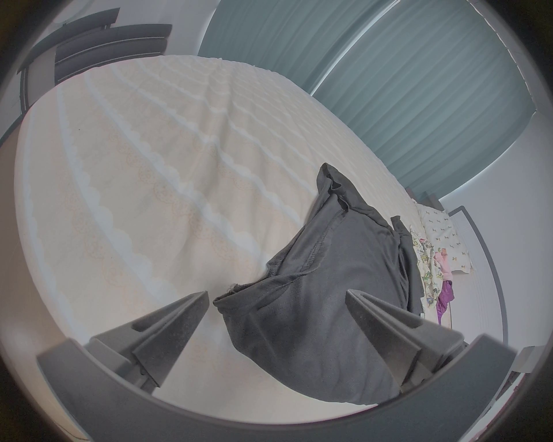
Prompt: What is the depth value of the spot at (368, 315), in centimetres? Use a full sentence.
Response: The distance between the lens and the spot at (368, 315) is 6.3 cm.

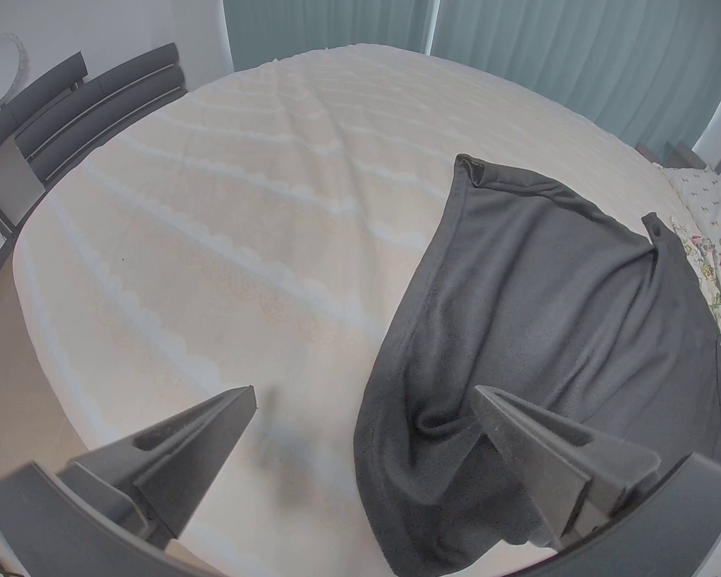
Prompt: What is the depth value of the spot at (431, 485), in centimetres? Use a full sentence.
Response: The distance between the lens and the spot at (431, 485) is 9.0 cm.

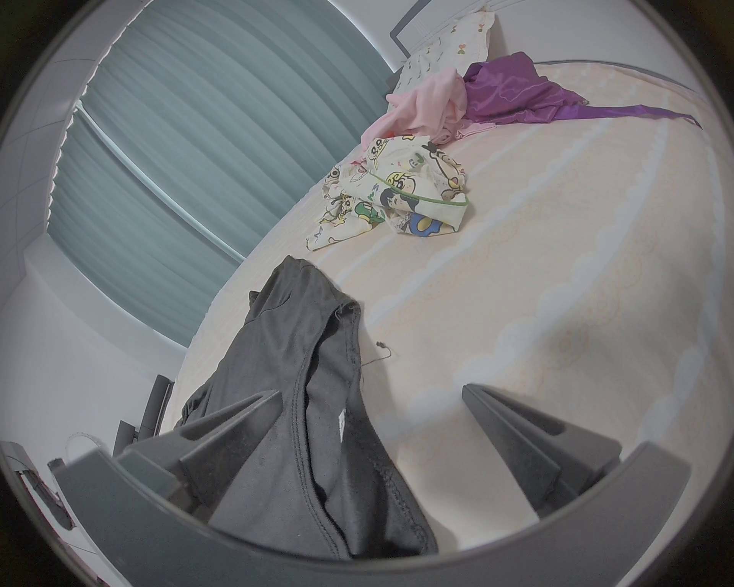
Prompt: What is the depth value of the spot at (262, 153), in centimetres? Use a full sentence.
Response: The distance between the lens and the spot at (262, 153) is 107.0 cm.

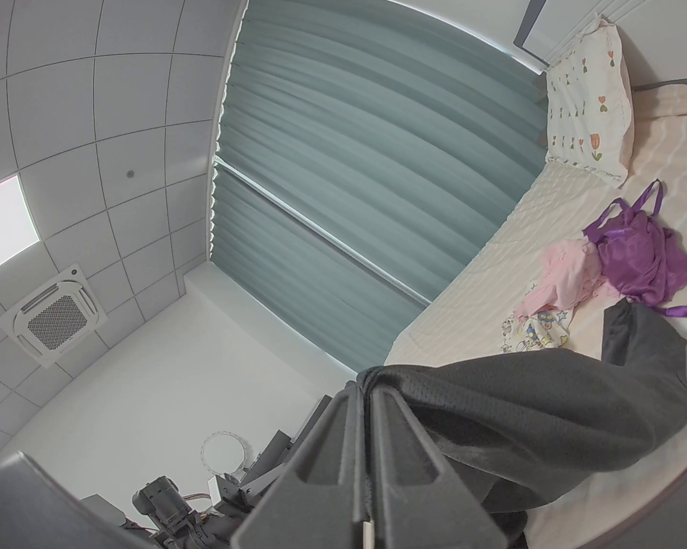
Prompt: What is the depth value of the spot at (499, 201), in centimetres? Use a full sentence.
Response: The distance between the lens and the spot at (499, 201) is 139.6 cm.

